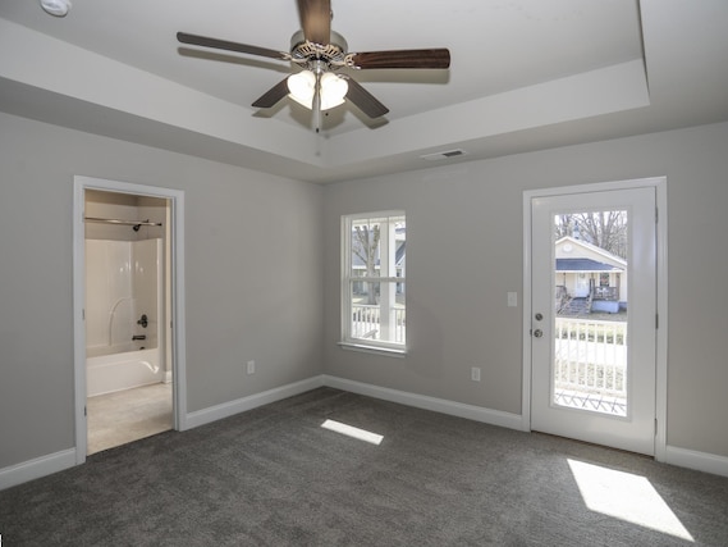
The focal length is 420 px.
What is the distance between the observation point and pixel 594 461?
10.1 ft

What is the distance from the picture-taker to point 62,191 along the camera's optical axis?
309cm

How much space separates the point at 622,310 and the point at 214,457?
11.1 ft

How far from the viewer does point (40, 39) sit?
241cm

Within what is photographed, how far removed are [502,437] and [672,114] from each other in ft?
8.99

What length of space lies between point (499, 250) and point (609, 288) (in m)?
0.95

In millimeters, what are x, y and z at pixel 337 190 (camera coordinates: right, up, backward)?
(-320, 998, -5025)

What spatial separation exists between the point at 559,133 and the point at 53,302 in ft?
12.9

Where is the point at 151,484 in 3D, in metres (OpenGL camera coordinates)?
(-1.43, -1.42, -2.84)

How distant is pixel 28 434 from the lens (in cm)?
294

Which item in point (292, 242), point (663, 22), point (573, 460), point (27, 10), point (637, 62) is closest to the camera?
point (663, 22)

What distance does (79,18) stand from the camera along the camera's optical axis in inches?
89.4

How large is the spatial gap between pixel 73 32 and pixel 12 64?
36 cm

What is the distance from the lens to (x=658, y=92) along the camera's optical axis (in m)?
2.40

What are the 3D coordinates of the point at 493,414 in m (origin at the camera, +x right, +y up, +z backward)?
(1.21, -1.31, -3.87)

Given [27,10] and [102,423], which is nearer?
[27,10]

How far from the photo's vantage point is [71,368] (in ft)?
10.3

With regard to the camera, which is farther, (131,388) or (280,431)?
(131,388)

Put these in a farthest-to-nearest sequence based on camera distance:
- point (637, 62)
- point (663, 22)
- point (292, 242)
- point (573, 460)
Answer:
1. point (292, 242)
2. point (573, 460)
3. point (637, 62)
4. point (663, 22)

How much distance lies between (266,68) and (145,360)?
4105 millimetres

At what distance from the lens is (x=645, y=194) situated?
3.14 m

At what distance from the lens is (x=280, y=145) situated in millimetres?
3825

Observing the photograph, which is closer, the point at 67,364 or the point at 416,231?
the point at 67,364
